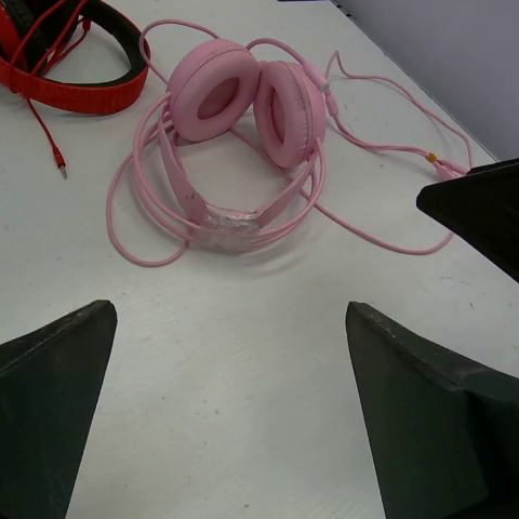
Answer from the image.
**Question:** Is my end effector aligned on the pink headphones at [220, 78] inside 4 cm?
**Answer:** no

